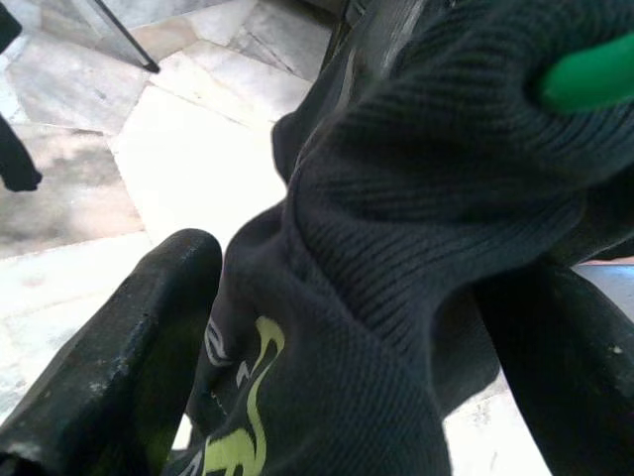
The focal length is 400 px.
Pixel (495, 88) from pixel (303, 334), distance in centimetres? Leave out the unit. 4.5
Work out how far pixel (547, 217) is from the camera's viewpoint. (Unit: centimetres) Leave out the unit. 6.4
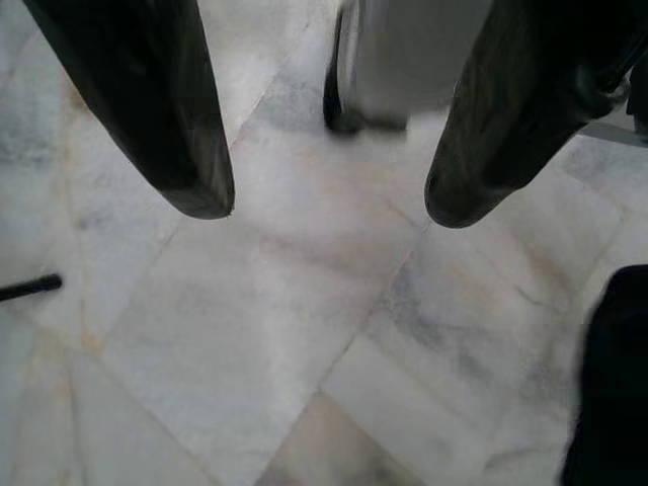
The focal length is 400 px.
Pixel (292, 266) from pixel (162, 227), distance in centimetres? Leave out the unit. 20.9
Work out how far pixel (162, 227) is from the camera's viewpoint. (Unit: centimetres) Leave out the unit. 62.4
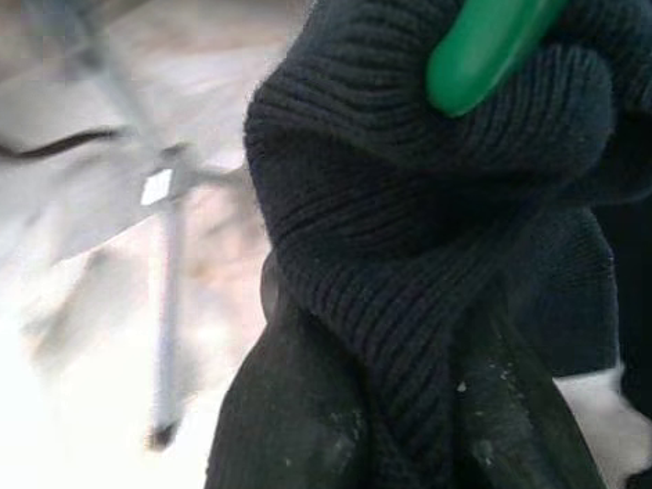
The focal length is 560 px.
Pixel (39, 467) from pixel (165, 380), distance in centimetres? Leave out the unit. 22.6
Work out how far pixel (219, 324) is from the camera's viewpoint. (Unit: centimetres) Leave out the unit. 82.9
